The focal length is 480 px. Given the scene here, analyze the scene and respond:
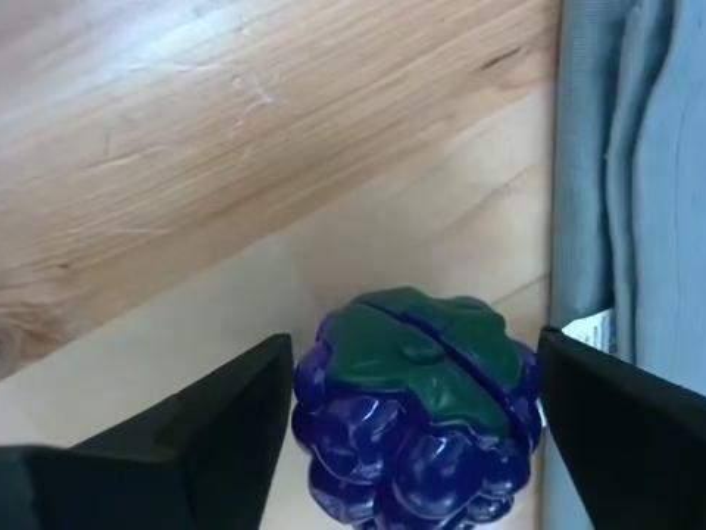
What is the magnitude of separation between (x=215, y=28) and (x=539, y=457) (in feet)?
0.457

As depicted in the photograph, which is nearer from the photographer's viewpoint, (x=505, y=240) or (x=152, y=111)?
(x=152, y=111)

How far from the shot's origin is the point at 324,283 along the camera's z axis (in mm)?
113

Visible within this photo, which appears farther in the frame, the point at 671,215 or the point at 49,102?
the point at 671,215

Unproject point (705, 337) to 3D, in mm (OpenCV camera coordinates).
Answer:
(98, 20, 128)

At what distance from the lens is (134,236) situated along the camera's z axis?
10.2 cm

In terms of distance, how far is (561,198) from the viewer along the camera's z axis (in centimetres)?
11.6

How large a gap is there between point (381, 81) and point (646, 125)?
6.0cm

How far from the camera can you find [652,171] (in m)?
0.110

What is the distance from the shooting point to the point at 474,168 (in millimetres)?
113

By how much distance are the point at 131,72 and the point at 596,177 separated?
0.104 meters

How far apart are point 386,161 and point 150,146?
0.163 feet

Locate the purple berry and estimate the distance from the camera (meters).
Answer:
[331, 427], 0.085 meters

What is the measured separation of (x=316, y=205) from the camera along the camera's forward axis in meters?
0.108

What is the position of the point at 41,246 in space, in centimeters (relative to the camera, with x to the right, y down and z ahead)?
(-6.3, -0.4, 9.9)

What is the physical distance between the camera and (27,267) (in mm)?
99

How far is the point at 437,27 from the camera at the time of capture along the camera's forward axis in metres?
0.103

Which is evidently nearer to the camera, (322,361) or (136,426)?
(136,426)
